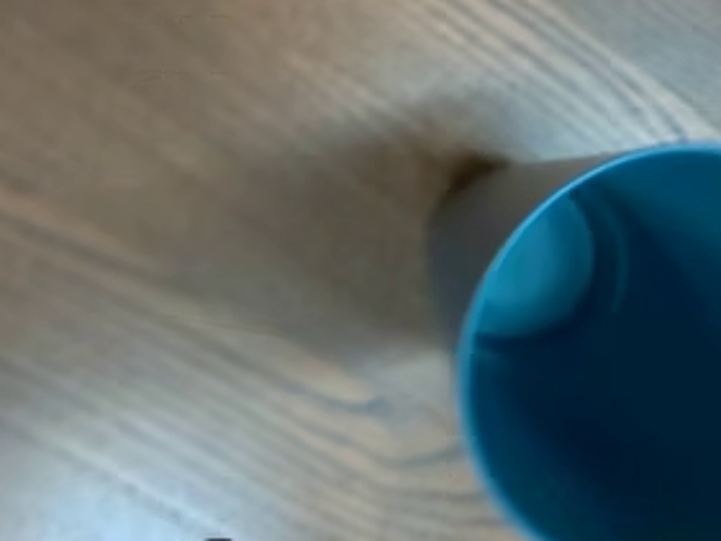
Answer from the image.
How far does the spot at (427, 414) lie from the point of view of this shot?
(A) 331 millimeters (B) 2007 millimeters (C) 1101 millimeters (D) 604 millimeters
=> A
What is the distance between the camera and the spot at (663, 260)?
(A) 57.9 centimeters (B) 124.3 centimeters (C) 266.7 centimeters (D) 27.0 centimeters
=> D
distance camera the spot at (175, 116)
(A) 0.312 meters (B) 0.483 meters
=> A
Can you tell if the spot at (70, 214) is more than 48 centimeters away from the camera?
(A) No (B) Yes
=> A
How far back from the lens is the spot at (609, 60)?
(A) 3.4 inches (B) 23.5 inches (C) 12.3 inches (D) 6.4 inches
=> C
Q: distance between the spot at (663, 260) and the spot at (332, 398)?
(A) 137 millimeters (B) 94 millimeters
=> A
